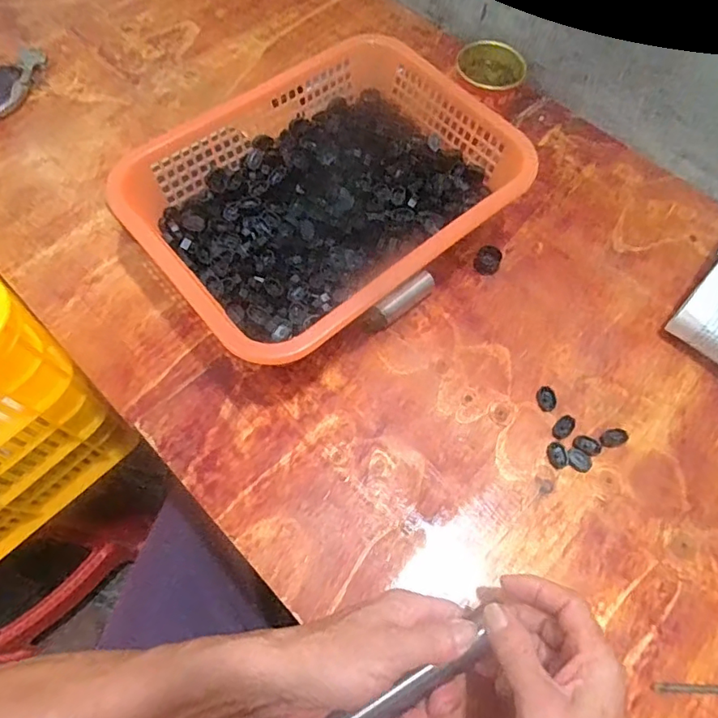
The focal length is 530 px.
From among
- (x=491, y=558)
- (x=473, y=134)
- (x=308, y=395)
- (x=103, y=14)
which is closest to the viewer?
(x=491, y=558)

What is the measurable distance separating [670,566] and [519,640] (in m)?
0.179

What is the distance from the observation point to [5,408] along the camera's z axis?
1.572ft

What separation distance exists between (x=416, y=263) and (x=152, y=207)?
0.256 m

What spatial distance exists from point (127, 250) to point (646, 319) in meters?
0.521

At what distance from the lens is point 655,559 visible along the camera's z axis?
417 mm

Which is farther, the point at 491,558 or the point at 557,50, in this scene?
the point at 557,50

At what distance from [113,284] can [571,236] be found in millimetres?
471

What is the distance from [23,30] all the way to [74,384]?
48.2 centimetres

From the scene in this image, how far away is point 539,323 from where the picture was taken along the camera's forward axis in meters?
0.511

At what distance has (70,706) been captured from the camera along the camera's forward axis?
300mm

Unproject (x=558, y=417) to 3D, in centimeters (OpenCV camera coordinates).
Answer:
(17.7, 5.2, 46.5)

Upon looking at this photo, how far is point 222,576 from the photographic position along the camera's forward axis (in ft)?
1.775

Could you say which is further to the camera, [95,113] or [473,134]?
[95,113]

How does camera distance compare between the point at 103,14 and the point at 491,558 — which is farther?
the point at 103,14

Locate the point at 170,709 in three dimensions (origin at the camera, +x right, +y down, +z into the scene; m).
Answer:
(-0.109, 0.203, 0.304)

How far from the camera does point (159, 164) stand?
1.585ft

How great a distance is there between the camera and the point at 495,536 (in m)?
0.425

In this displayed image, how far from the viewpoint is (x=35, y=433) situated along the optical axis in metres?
0.524

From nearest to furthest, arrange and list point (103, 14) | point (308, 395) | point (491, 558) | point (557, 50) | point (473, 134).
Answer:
point (491, 558), point (308, 395), point (473, 134), point (557, 50), point (103, 14)

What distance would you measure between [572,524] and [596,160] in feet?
1.350

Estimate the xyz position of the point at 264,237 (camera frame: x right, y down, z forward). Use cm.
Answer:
(-9.1, -11.8, 50.8)

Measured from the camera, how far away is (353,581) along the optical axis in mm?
407
